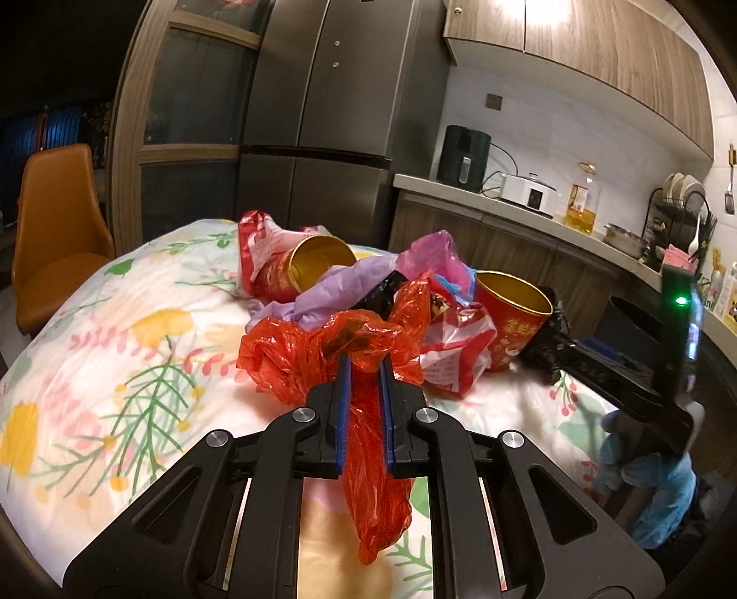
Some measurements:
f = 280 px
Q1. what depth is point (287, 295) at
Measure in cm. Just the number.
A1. 22.7

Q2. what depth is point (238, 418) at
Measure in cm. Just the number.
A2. 15.3

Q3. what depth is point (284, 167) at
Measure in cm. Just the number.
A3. 100.1

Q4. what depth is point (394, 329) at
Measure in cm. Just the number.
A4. 13.7

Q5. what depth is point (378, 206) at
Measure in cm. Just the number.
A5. 93.1

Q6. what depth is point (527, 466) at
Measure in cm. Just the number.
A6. 5.1

